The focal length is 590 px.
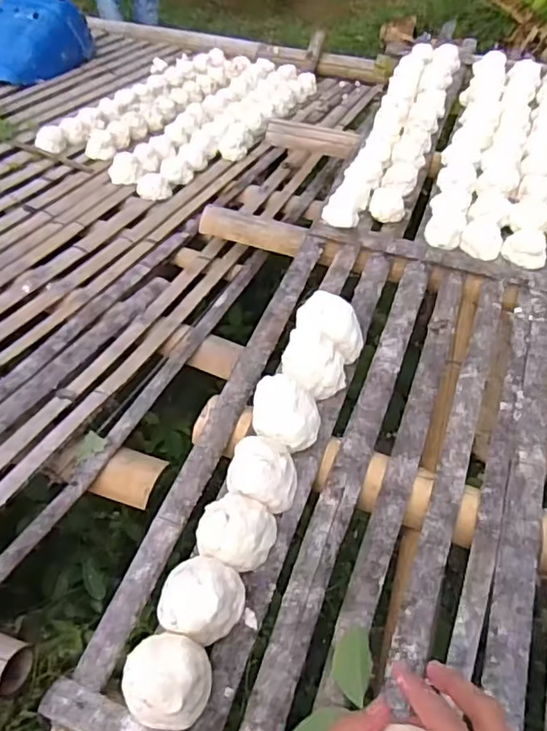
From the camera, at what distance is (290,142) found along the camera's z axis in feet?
4.527

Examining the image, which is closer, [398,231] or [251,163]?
[398,231]

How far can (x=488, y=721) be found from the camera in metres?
0.356

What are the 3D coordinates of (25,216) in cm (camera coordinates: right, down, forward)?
(-54.4, -32.6, 129.3)

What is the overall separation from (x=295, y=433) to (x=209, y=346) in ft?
1.054

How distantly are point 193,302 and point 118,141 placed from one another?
1.984 ft

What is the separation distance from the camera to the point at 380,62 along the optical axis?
152.3cm

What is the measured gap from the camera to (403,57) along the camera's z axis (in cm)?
145.5

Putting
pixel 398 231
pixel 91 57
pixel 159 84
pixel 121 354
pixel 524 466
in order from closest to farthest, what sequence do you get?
1. pixel 524 466
2. pixel 121 354
3. pixel 398 231
4. pixel 159 84
5. pixel 91 57

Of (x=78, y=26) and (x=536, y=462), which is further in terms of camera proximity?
(x=78, y=26)

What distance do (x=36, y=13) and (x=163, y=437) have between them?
1334 mm

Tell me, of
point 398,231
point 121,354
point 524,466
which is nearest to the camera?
point 524,466

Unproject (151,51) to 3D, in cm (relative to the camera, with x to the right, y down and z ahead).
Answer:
(-40.5, -104.0, 195.4)

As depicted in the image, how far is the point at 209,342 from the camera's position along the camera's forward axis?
1068 mm

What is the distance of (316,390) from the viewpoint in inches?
34.08

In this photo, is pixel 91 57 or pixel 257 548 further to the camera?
pixel 91 57

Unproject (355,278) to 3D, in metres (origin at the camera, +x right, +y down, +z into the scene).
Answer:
(0.148, -0.157, 1.061)

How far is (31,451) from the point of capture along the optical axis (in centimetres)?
83.0

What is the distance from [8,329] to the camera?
1.052 m

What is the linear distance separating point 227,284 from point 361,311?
0.301 metres

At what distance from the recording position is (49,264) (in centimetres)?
118.4

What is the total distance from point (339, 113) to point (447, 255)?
0.872 meters

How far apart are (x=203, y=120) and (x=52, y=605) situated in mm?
1215
